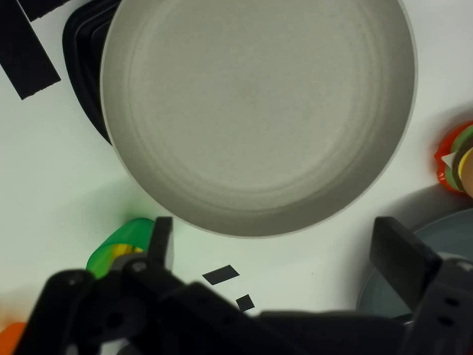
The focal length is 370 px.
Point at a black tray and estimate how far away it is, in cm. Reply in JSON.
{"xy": [89, 21], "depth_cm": 32.1}
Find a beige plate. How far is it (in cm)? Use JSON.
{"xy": [259, 87], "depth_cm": 32.9}
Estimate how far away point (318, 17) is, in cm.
30.2
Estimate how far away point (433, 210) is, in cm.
38.1
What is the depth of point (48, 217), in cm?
42.8
